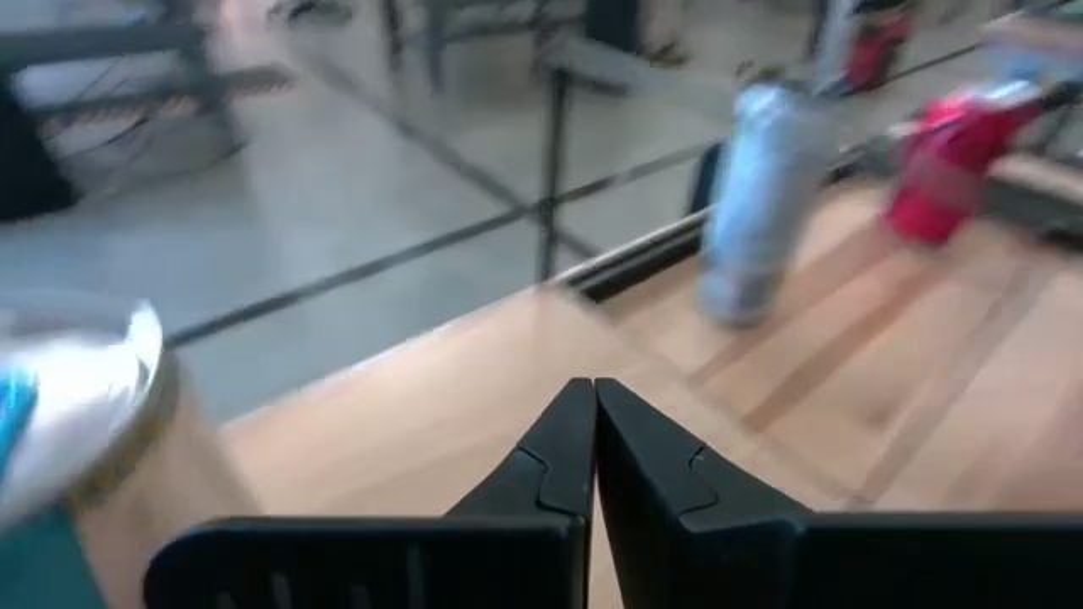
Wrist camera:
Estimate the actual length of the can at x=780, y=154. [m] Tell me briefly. End to end, the can at x=780, y=154 spans about 0.155 metres.
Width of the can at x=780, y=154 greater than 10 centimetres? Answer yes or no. No.
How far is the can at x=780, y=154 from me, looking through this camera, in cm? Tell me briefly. The estimated depth of the can at x=780, y=154 from the camera is 30.2 centimetres.
